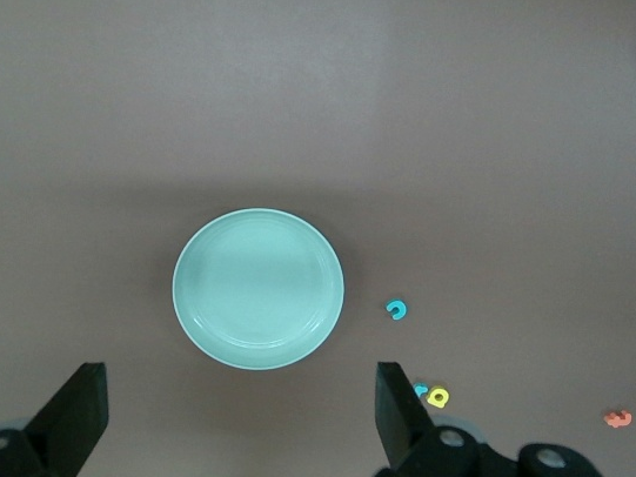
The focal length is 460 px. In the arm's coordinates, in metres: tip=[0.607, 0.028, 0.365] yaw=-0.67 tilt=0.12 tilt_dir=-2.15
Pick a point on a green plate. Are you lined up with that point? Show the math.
Green plate: at (258, 287)
Going straight down, the gripper lands at: (259, 186)
Error right in the picture ≈ -0.003 m
Error up in the picture ≈ -0.121 m
Picture right, in the arm's axes = (cos(yaw), sin(yaw)) = (cos(-0.67), sin(-0.67)) = (0.784, -0.621)
Picture up, in the arm's axes = (-sin(yaw), cos(yaw)) = (0.621, 0.784)
Move = error right * picture right + error up * picture up = -0.003 * (0.784, -0.621) + (-0.121) * (0.621, 0.784) = (-0.077, -0.093) m
Goal = tip + move = (0.607, 0.028) + (-0.077, -0.093) = (0.530, -0.065) m
Distance to move = sqrt((-0.077)^2 + (-0.093)^2) = 0.121 m
Lined up (within 0.02 m)? 0.121 >= 0.02, so no
